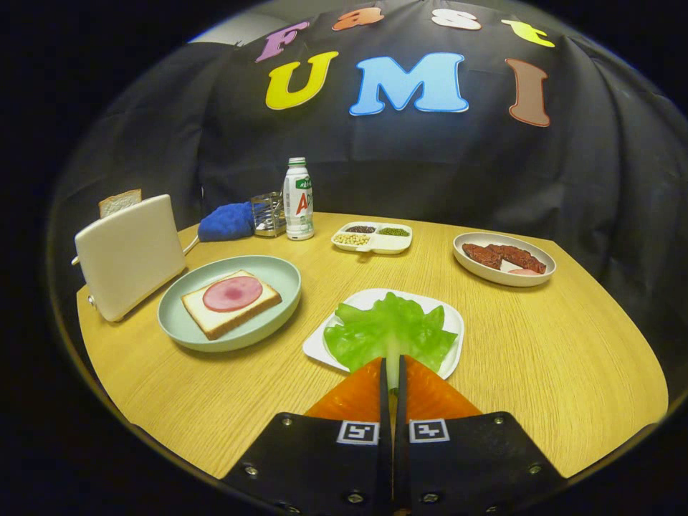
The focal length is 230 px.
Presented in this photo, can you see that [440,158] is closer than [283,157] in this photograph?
Yes

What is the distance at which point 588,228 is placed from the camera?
1.322ft

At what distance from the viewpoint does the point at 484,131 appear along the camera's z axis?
0.487 m

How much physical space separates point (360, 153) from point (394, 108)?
0.685ft

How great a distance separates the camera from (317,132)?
0.725 m

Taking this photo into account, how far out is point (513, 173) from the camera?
1.624 feet

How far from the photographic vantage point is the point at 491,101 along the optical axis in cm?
43.8

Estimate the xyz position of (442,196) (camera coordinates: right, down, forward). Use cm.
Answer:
(27.3, -20.6, 60.8)

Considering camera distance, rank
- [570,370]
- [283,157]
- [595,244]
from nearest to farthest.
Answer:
[570,370] < [595,244] < [283,157]

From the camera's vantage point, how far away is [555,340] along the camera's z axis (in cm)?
17.4

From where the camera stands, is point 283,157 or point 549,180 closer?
point 549,180

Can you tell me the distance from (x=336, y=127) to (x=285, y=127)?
0.780 ft

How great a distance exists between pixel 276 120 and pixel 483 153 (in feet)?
2.622

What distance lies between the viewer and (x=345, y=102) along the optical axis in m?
0.657

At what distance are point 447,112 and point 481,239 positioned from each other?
0.463 metres

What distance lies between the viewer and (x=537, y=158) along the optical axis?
1.441 feet

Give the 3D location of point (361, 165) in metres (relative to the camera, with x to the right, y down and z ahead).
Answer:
(0.042, -0.334, 0.686)

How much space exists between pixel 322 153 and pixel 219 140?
70.6 centimetres

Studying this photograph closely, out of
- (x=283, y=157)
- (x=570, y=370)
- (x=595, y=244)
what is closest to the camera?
(x=570, y=370)

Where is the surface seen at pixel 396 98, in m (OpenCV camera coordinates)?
(0.128, -0.589, 0.571)

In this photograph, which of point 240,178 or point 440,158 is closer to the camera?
point 440,158

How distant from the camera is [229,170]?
0.953 m

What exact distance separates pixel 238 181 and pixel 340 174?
530 millimetres
